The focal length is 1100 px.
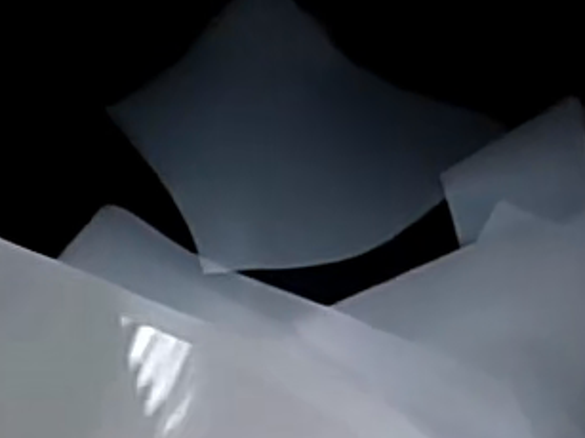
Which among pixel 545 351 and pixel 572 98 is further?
pixel 572 98

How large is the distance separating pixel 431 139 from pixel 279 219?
0.519 ft

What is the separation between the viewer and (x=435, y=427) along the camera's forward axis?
2.644 ft

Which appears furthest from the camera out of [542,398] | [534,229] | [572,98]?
[572,98]

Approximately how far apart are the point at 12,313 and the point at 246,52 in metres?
0.665

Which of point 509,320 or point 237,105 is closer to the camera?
point 509,320

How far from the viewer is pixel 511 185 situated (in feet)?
3.023

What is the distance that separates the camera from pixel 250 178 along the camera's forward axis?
3.028 feet

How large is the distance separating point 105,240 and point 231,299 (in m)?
0.107

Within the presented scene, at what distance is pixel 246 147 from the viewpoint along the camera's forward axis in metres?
0.939

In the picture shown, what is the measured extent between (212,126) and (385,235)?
17.7cm

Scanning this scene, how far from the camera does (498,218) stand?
0.908m

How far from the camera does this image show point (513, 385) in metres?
0.814

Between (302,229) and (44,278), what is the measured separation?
0.543 m

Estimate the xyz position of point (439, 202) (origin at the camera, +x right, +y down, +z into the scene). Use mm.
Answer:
(123, -14, 920)

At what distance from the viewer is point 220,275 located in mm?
870

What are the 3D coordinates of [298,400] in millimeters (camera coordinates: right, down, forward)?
(4, 135, 812)

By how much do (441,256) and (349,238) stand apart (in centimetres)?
7.6

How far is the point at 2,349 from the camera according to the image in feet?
1.201

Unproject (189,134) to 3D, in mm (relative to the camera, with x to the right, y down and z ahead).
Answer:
(-88, -72, 936)

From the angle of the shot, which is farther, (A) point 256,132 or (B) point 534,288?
(A) point 256,132

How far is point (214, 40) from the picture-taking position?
1017 millimetres

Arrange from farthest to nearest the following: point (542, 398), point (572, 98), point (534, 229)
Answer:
1. point (572, 98)
2. point (534, 229)
3. point (542, 398)
